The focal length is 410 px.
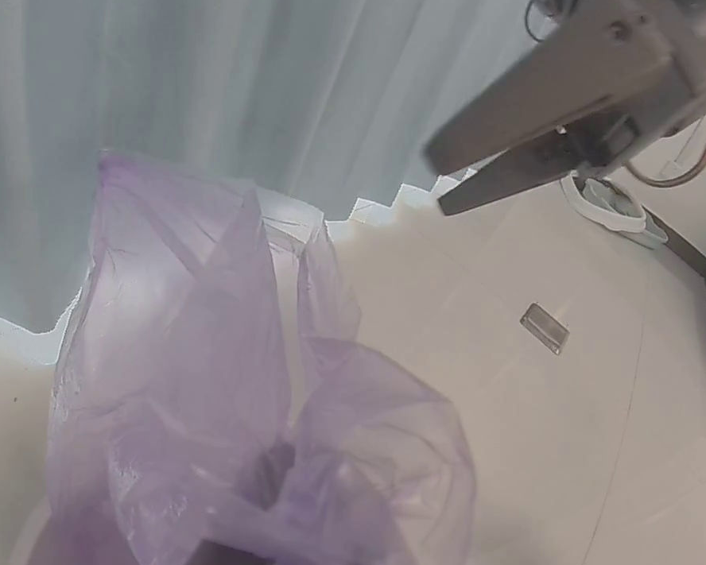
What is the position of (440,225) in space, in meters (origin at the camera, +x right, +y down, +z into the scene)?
(0.237, -0.150, 1.102)

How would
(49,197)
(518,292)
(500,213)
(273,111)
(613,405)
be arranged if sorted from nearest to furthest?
1. (49,197)
2. (273,111)
3. (613,405)
4. (518,292)
5. (500,213)

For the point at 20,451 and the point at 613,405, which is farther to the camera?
the point at 613,405

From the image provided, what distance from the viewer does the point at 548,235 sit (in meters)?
1.326

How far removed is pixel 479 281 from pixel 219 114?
28.91 inches

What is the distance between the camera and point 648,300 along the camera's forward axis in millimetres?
1280

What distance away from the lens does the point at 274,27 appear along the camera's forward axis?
19.60 inches

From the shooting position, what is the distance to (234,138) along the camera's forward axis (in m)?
0.602

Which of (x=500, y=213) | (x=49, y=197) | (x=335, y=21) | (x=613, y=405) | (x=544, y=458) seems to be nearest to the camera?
(x=49, y=197)

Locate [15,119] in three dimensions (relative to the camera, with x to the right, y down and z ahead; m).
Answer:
(-0.284, -0.135, 0.260)

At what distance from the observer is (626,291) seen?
1.259 metres

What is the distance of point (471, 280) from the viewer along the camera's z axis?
972mm

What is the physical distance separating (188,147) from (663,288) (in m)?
1.705

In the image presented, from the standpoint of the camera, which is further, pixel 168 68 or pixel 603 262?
pixel 603 262

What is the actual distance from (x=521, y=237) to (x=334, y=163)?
2.386 ft

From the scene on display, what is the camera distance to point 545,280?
3.601ft

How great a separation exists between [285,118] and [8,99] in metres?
0.400

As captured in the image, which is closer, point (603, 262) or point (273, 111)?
point (273, 111)

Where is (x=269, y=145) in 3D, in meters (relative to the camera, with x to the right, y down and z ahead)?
(-0.129, -0.216, 0.616)

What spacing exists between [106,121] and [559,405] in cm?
89.9

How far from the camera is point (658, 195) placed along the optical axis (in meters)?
1.786

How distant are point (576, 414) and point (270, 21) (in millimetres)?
878

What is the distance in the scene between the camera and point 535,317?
3.141ft
